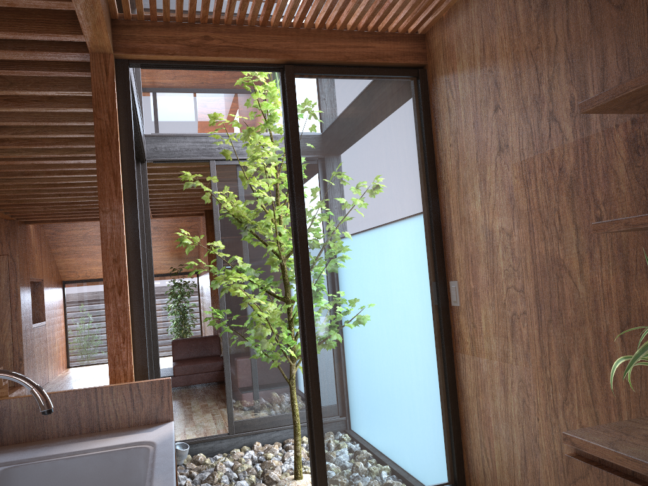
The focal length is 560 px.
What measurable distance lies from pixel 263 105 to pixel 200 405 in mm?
3506

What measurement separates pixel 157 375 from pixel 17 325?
3788mm

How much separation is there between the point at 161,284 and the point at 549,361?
935 cm

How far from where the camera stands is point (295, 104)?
109 inches

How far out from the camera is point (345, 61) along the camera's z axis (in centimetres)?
285

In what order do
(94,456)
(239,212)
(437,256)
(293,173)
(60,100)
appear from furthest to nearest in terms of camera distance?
(239,212) > (60,100) > (437,256) > (293,173) > (94,456)

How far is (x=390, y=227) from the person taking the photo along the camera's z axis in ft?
9.44

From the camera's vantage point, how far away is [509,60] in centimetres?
228

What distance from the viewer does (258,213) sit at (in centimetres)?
373

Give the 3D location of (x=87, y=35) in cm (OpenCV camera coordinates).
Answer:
(-102, -87, 233)

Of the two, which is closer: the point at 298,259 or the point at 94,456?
the point at 94,456

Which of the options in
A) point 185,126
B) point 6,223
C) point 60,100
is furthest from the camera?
point 6,223

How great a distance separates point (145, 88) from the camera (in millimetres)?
4610

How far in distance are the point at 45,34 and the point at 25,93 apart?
767mm

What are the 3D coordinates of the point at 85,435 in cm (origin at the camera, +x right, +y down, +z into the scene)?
(-73, 56, 166)

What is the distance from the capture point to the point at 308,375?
270cm

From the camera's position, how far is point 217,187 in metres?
4.71

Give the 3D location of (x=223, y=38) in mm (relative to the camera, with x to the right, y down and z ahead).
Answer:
(-525, -988, 2673)

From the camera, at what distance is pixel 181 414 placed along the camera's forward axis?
5.51 m

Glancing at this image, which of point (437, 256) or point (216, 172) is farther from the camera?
point (216, 172)

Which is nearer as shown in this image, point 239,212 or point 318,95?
point 318,95

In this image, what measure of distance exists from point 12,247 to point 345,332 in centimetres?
612

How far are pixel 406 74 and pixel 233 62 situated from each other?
90 centimetres
